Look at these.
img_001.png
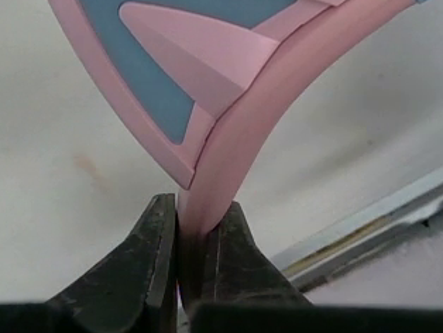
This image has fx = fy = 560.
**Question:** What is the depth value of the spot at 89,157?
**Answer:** approximately 28.6 cm

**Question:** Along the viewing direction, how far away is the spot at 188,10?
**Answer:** approximately 9.2 cm

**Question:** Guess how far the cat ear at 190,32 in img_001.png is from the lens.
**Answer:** approximately 9.5 cm

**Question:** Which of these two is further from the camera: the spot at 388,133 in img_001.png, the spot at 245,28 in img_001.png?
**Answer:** the spot at 388,133 in img_001.png

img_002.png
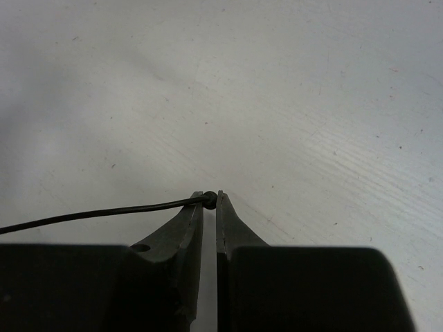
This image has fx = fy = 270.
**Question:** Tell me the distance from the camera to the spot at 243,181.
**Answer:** approximately 17.1 cm

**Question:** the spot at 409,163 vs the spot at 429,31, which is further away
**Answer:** the spot at 429,31

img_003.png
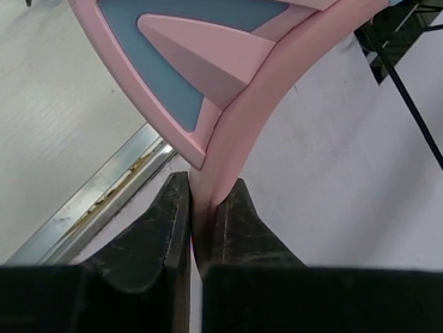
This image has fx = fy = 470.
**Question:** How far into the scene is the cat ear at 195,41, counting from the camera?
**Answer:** approximately 9.5 cm

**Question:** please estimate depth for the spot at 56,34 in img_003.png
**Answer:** approximately 32.2 cm

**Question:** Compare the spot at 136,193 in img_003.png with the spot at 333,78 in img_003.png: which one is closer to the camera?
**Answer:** the spot at 136,193 in img_003.png

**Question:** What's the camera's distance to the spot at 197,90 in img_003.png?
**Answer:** approximately 10.3 cm

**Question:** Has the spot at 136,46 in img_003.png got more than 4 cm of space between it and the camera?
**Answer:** yes

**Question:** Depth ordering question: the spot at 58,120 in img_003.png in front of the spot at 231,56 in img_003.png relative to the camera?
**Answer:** no

